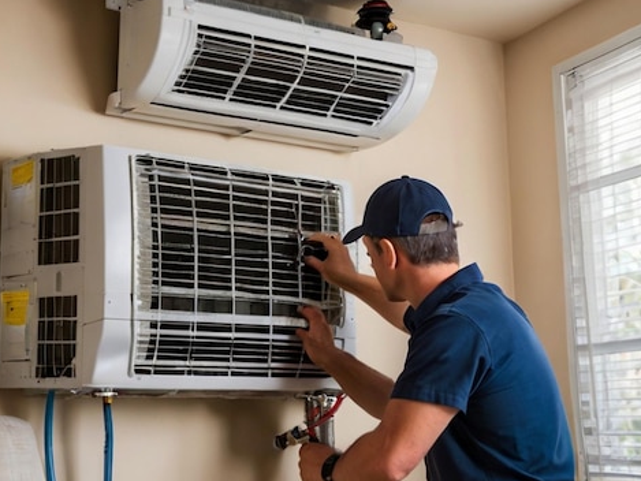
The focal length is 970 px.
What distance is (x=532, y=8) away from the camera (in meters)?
2.96

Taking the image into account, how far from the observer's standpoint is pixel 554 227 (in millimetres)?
2943

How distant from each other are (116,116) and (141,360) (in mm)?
715

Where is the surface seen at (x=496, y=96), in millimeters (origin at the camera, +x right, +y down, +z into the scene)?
(580, -474, 3176)

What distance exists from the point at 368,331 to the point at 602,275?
2.27 ft

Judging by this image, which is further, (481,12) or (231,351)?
(481,12)

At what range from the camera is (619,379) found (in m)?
2.67

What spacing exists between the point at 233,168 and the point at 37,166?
1.49 ft

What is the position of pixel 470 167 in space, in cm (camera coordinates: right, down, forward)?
(48, -23, 307)

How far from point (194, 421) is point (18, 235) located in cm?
65

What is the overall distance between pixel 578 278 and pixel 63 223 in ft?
4.93

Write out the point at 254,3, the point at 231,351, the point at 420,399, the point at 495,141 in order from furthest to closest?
the point at 495,141, the point at 254,3, the point at 231,351, the point at 420,399

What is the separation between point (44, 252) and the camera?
2188mm

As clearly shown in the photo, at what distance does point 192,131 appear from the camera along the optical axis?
2.62m

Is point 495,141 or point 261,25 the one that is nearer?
point 261,25

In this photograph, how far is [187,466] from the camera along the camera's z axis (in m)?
2.44

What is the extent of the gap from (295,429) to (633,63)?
1396 mm

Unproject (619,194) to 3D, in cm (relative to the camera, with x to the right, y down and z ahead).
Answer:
(85, -13, 273)

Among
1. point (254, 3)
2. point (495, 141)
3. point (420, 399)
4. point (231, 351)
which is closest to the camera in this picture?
point (420, 399)

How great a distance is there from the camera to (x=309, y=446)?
7.34 ft

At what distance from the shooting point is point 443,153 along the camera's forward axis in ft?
9.94

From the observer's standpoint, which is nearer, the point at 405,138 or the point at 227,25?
the point at 227,25

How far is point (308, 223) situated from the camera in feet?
7.98
